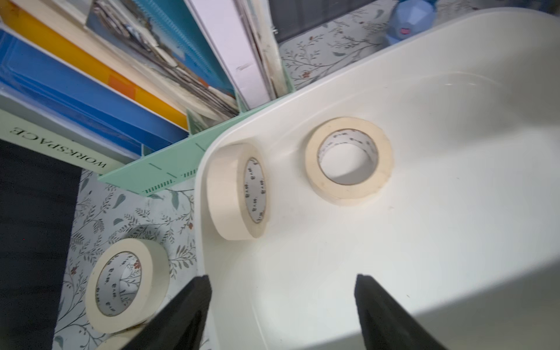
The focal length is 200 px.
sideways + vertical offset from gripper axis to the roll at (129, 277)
Left 0.251 m, down 0.204 m.
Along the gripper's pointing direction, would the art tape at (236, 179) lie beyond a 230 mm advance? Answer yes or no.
No.
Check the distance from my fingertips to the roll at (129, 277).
Around 0.359 m.
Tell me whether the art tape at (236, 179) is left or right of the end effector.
Left.
